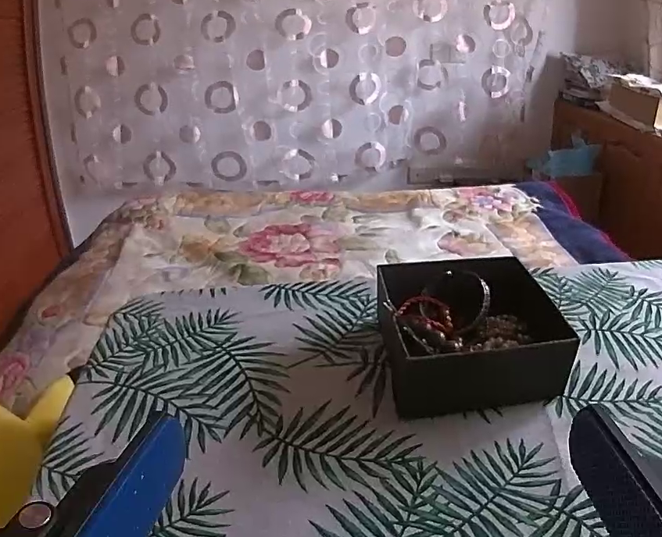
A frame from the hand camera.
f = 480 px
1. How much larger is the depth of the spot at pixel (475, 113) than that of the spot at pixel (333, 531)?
The extra depth of the spot at pixel (475, 113) over the spot at pixel (333, 531) is 1852 mm.
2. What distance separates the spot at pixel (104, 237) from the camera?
Seen from the camera, the spot at pixel (104, 237) lies at a depth of 1263 mm.
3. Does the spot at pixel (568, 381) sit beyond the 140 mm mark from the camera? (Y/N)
Y.
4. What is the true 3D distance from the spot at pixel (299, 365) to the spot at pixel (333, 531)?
distance from the spot at pixel (299, 365) to the spot at pixel (333, 531) is roughly 155 mm
